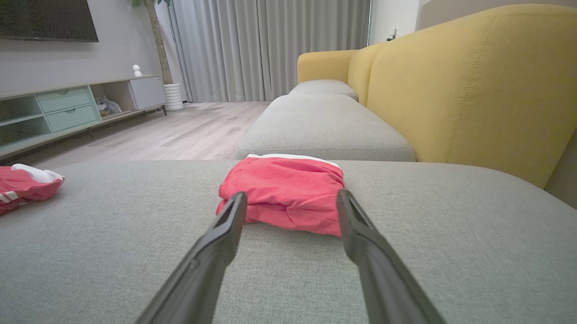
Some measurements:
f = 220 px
Tell me the distance from the camera to the spot at (459, 118).
~0.53 m
Between the spot at (120, 68) and the spot at (292, 74), which is at greater depth?
The spot at (292, 74)
If I drew a straight line from the spot at (459, 118) to the spot at (362, 163), how long would it be?
~0.30 m
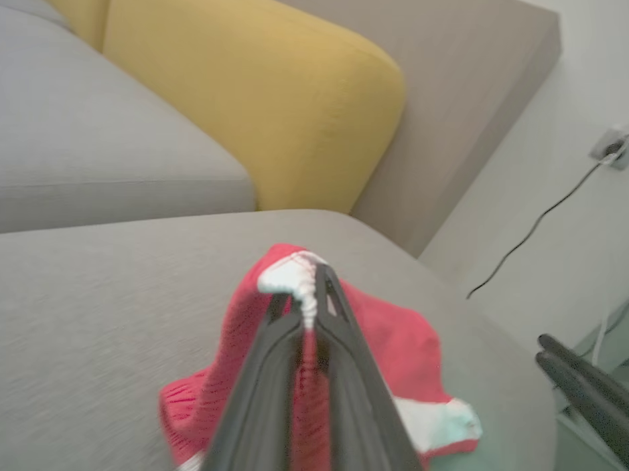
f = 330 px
Tell me the distance from the camera to the spot at (508, 388).
~0.39 m
Between the spot at (3, 198) and the spot at (445, 131), which is at greater depth?
The spot at (445, 131)
If I drew a straight line from the spot at (496, 245) to the spot at (510, 391), how long would it be?
~0.71 m
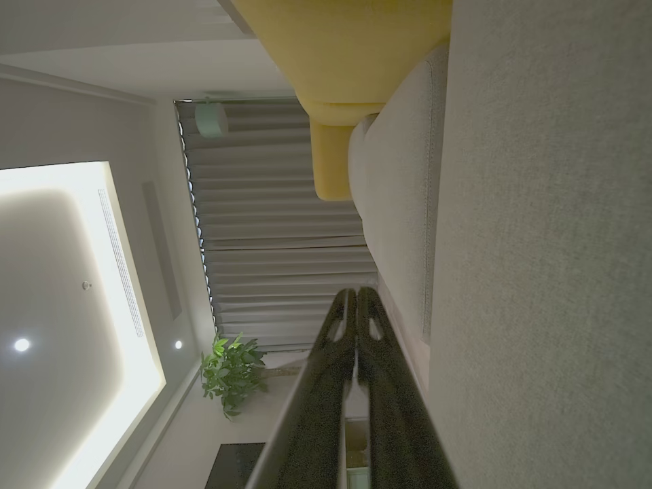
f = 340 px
Tell me the distance from the camera to the spot at (552, 430).
~0.16 m
Between the spot at (193, 466) and the spot at (350, 224), which is at greater depth?
The spot at (350, 224)
If I drew a straight line from the spot at (193, 466) to the spot at (350, 224), how long would it be?
~2.74 m
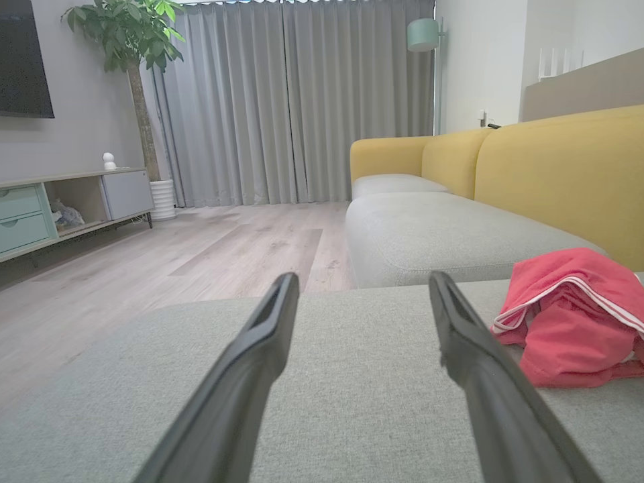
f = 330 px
Tell me the distance from the camera to the spot at (467, 171).
~1.71 m
Between the spot at (498, 39) and the spot at (394, 211), which is at greater depth?
The spot at (498, 39)
If I drew a straight line from the spot at (422, 349) to the spot at (394, 211), how long would it be?
~0.85 m
